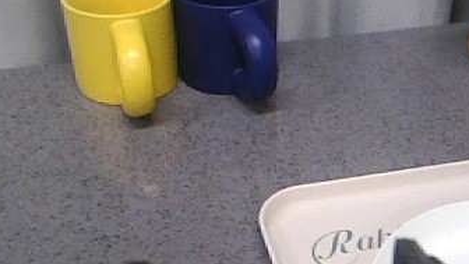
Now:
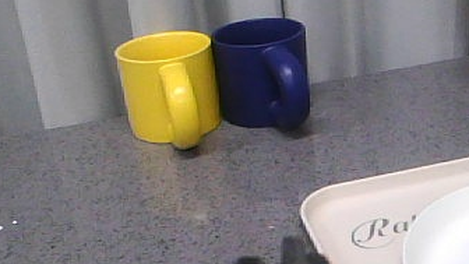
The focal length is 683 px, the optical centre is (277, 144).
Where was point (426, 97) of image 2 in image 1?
[401, 72]
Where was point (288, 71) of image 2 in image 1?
[256, 41]
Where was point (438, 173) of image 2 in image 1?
[409, 178]
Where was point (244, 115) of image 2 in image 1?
[204, 80]
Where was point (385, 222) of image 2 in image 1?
[350, 236]
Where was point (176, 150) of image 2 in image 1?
[126, 116]
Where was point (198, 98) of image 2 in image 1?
[154, 62]
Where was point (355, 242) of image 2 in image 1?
[315, 258]
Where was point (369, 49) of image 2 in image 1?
[344, 8]
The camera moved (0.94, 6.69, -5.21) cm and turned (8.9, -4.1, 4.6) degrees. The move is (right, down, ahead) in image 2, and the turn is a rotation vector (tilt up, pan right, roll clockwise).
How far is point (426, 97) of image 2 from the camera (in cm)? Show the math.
Same point in image 1: (401, 72)
Lens distortion: small
Without the rotation = (401, 72) rotated by (-8.9, 4.1, -4.6) degrees = (449, 166)
Disparity in y = 166 - 97 = 69 px
Pixels from centre = 166 - 144 = 22 px
Depth = (focal length * move down - pixels from centre * move ahead) / disparity = (683 * 6.69 - 22 * (-5.21)) / 69 = (4569.27 - (-114.62)) / 69 = 4683.89 / 69 = 67.9 cm
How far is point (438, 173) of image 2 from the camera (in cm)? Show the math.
Same point in image 1: (409, 178)
Lens distortion: small
Without the rotation = (409, 178) rotated by (-8.9, 4.1, -4.6) degrees = (470, 274)
Disparity in y = 274 - 173 = 101 px
Pixels from centre = 274 - 144 = 130 px
Depth = (focal length * move down - pixels from centre * move ahead) / disparity = (683 * 6.69 - 130 * (-5.21)) / 101 = (4569.27 - (-677.3)) / 101 = 5246.57 / 101 = 51.9 cm
